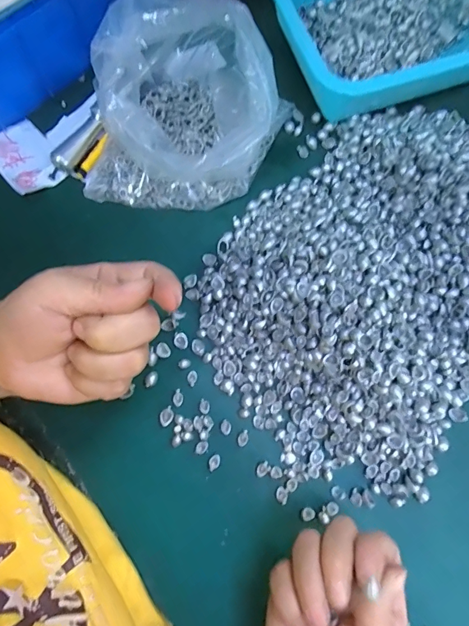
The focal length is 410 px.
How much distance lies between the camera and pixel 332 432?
1.046ft

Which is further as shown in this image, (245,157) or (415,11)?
(415,11)

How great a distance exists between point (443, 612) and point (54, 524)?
0.28 metres

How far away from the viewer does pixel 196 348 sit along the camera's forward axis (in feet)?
1.10

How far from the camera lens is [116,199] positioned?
0.37m

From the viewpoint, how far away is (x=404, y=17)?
1.347 ft

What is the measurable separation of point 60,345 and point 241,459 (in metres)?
0.17

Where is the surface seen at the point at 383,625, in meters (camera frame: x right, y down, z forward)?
(0.079, 0.166, 0.215)

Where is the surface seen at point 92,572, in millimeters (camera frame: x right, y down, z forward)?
(-79, 144, 226)

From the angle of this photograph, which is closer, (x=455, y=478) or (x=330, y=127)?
(x=455, y=478)

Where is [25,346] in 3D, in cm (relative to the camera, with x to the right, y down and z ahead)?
(-11.4, 1.8, 22.3)

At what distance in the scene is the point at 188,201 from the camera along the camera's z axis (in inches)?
14.50

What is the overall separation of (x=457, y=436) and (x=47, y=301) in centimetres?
31.3

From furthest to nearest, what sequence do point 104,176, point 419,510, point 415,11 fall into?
point 415,11 → point 104,176 → point 419,510

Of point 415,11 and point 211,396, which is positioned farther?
point 415,11

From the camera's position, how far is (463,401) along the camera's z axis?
32.6cm

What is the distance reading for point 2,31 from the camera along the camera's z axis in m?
0.32

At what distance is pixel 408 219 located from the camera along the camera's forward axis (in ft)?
1.12

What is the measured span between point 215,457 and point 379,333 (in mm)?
158

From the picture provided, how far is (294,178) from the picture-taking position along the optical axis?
377 millimetres

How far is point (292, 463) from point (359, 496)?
0.06 m

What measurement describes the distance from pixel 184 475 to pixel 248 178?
26.0cm

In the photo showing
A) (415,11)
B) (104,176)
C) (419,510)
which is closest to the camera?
(419,510)
